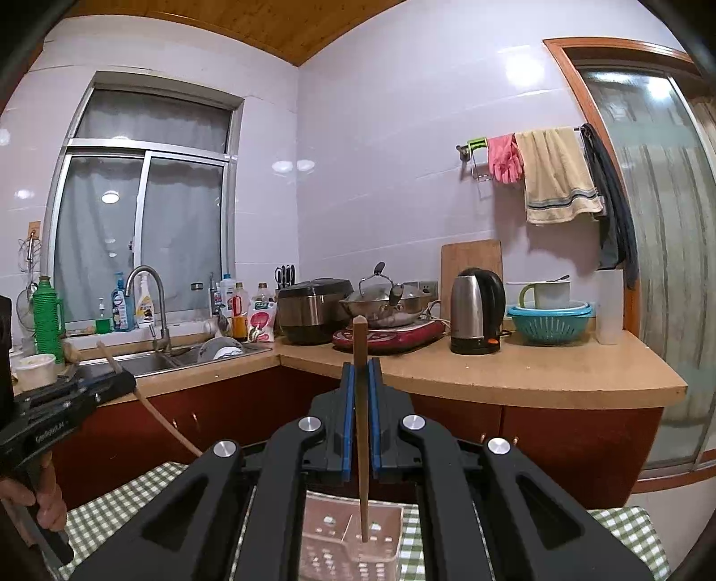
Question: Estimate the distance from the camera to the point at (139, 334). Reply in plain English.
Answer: The depth is 0.96 m.

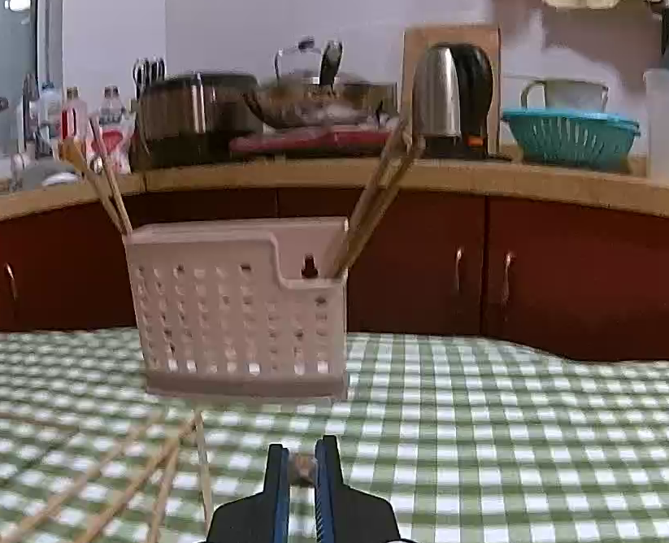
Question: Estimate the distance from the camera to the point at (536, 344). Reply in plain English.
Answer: The depth is 0.68 m.

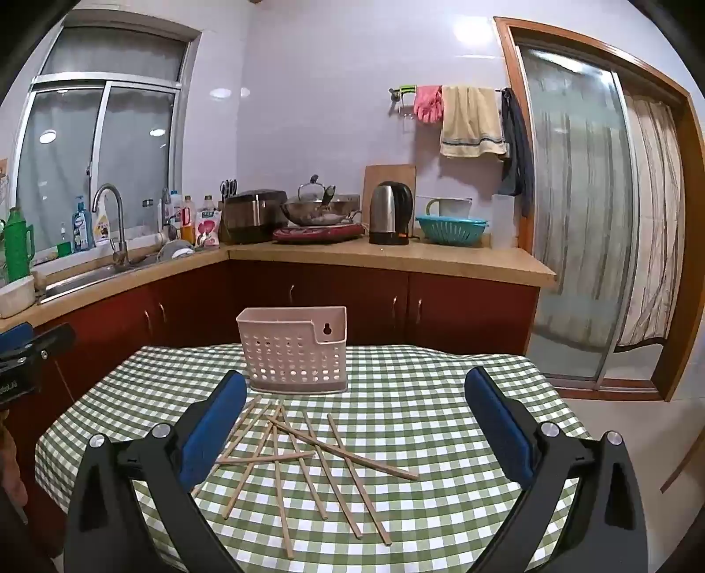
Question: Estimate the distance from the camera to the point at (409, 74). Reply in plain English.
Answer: The depth is 1.01 m.

